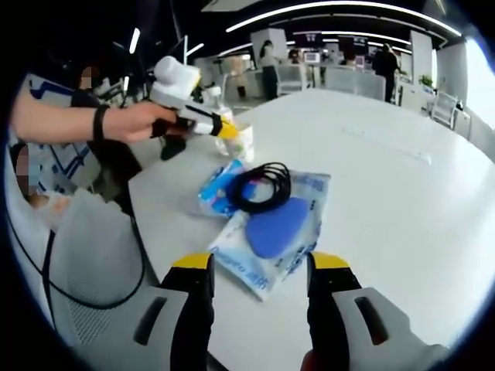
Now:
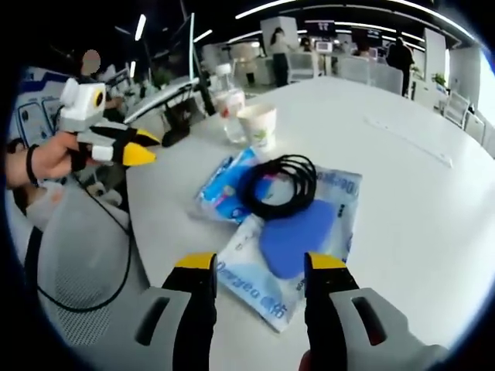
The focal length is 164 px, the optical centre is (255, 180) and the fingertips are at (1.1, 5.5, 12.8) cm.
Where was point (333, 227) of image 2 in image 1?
[306, 218]
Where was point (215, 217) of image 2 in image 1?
[210, 213]
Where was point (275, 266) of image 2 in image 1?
[258, 249]
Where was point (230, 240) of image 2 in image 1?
[221, 231]
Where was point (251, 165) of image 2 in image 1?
[239, 173]
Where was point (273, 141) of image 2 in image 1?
[252, 152]
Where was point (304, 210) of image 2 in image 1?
[282, 205]
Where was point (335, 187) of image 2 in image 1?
[307, 186]
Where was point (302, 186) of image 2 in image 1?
[280, 187]
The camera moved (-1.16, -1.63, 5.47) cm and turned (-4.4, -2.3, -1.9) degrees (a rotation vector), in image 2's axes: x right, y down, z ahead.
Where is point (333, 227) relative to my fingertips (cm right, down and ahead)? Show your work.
Same point in image 1: (306, 218)
Lens distortion: too large to triangulate
Depth ~ 17.7 cm
Right of the camera ~ 9.4 cm
Down from the camera ~ 5.7 cm
Offset = (right, down, depth) - fingertips = (9.4, 5.7, 17.7) - (1.1, 5.5, 12.8) = (8.3, 0.2, 4.9) cm
Between the fingers? no
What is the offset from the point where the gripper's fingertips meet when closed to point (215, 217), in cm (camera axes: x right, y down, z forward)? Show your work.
Same point in image 1: (210, 213)
Lens distortion: small
With the camera's turn undone = (210, 213) rotated by (4.4, 2.3, 1.9) degrees = (217, 198)
Parallax in y = 198 - 217 = -19 px
Pixels from centre = 198 - 180 = 18 px
Depth = (focal length * move down - pixels from centre * move ahead) / parallax = (164 * (-1.63) - 18 * 5.47) / (-19) = (-267.32 - 98.46) / (-19) = -365.78 / (-19) = 19.3 cm
Right of the camera ~ -4.9 cm
Down from the camera ~ 4.5 cm
Offset = (right, down, depth) - fingertips = (-4.9, 4.5, 19.3) - (1.1, 5.5, 12.8) = (-6.0, -1.0, 6.5) cm
Between the fingers? no
